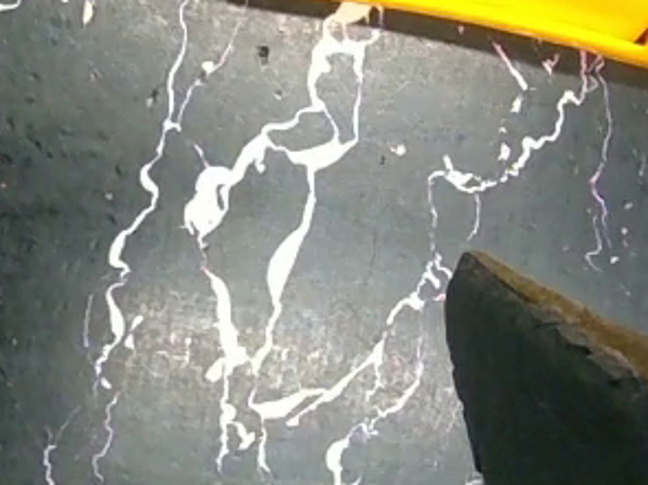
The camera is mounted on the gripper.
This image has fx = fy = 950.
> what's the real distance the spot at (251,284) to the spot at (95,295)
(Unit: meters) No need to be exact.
Approximately 0.04 m.
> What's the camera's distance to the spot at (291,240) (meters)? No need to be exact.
Around 0.28 m.
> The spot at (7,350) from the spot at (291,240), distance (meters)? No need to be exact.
approx 0.09 m
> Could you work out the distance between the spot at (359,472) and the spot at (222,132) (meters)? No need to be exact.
Close to 0.11 m.
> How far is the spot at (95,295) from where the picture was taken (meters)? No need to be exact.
That's 0.27 m.
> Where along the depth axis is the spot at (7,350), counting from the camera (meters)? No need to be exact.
0.26 m.
